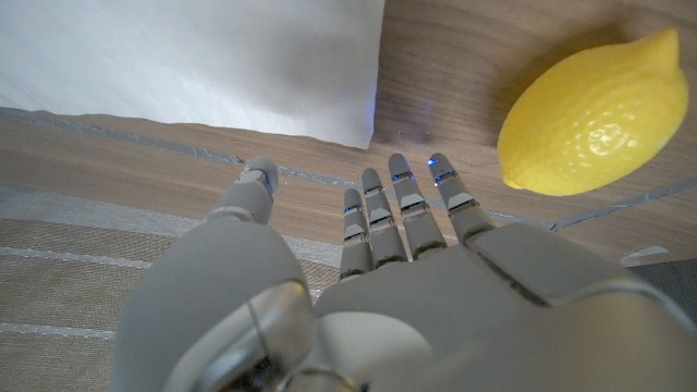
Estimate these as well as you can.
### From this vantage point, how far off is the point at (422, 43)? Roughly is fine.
The point at (422, 43) sits about 13cm away.

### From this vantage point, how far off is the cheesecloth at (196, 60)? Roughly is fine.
The cheesecloth at (196, 60) sits about 15cm away.

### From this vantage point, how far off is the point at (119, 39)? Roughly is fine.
The point at (119, 39) sits about 15cm away.

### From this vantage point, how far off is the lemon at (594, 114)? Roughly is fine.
The lemon at (594, 114) sits about 10cm away.

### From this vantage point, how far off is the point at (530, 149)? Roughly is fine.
The point at (530, 149) sits about 12cm away.

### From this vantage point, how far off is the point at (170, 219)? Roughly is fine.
The point at (170, 219) sits about 48cm away.

